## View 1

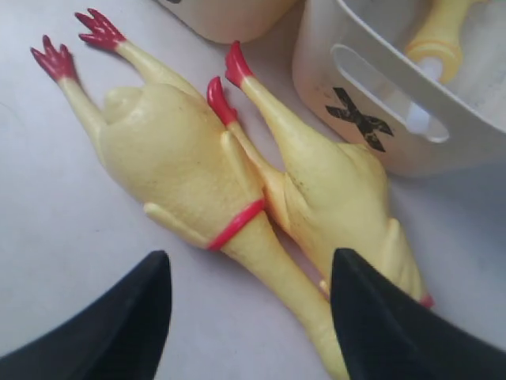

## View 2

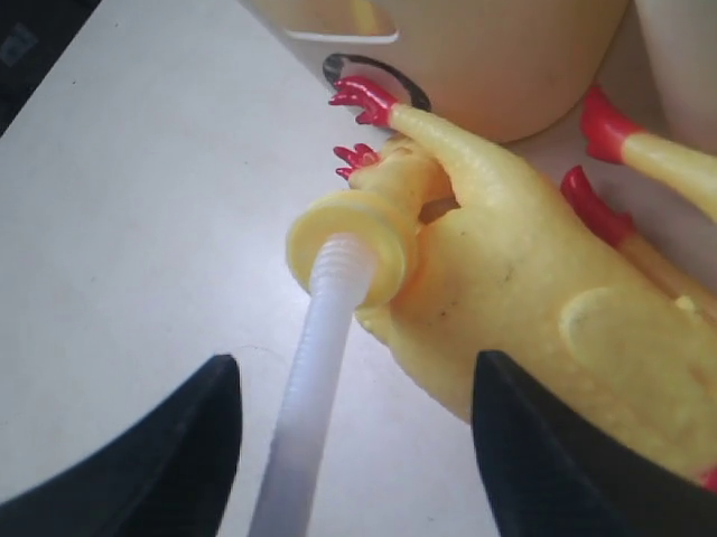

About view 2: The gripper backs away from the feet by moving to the left.
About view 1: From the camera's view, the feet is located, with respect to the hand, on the left.
